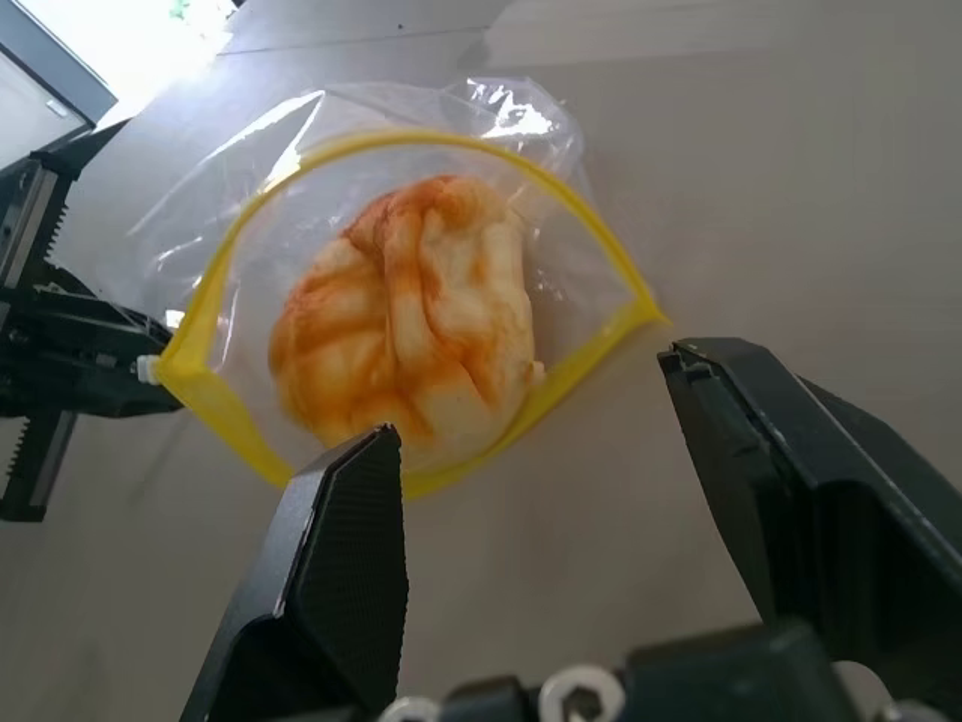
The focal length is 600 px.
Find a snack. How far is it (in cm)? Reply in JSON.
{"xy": [406, 331], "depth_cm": 16.2}
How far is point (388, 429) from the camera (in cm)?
10.6
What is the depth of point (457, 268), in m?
0.17
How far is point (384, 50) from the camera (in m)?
0.38
